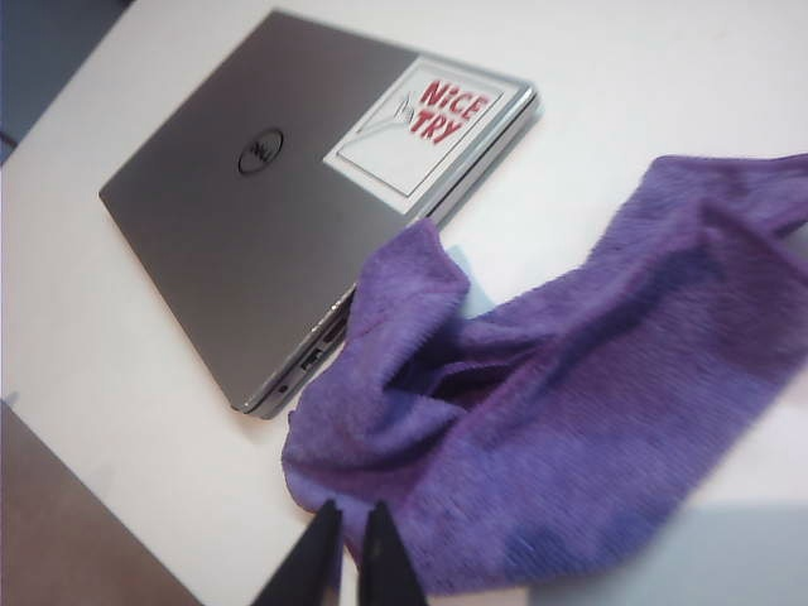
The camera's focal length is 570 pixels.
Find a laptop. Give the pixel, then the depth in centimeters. <253, 213>, 37 cm
